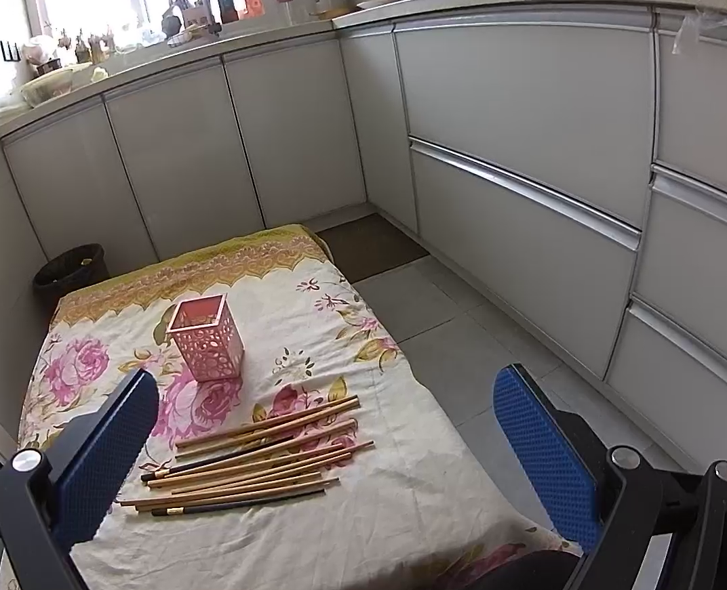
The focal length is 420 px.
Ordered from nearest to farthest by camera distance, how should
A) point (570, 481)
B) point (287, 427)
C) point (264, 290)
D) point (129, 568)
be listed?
point (570, 481) → point (129, 568) → point (287, 427) → point (264, 290)

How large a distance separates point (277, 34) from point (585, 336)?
1205 mm

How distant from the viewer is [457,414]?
2.721 feet

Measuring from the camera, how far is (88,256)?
1.136m

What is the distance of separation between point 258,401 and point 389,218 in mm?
1089

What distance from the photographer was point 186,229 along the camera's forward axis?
1.326 meters

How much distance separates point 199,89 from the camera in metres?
1.115

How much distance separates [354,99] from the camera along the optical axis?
1.305 metres

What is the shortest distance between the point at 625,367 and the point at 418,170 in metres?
0.753

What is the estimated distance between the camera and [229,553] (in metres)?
0.344

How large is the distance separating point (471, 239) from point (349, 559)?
2.704 feet

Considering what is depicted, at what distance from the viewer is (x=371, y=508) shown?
37.8 centimetres

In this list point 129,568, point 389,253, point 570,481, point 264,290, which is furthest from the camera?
point 389,253

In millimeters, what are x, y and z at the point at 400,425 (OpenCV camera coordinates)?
(43, 148, 457)

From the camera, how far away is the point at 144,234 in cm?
126.8

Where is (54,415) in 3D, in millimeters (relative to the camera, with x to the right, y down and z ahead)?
(-478, 206, 507)

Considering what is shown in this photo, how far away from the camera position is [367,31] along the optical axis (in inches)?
40.30

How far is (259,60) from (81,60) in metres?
0.919

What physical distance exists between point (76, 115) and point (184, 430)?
108.7 cm

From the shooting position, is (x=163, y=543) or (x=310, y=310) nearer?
(x=163, y=543)

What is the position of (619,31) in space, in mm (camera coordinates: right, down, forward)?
(358, -339, 400)

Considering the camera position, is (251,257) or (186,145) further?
(186,145)

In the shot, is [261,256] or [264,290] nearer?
[264,290]
